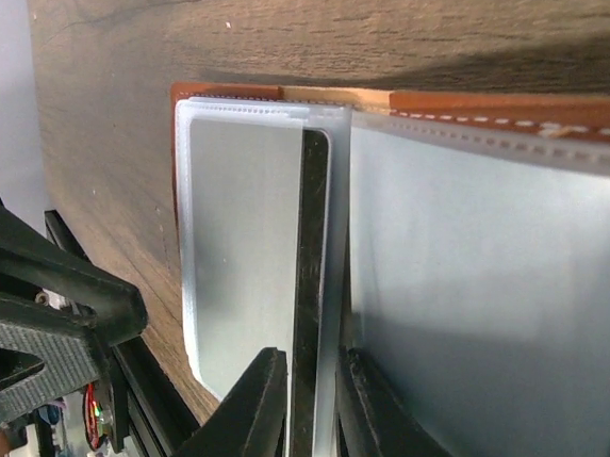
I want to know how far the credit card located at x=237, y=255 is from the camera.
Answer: 108 mm
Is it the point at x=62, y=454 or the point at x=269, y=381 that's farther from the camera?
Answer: the point at x=62, y=454
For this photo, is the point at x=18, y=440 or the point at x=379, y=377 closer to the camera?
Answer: the point at x=379, y=377
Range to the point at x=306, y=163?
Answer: 84 mm
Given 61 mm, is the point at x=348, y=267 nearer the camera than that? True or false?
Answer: false
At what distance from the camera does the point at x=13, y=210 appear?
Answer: 571 mm
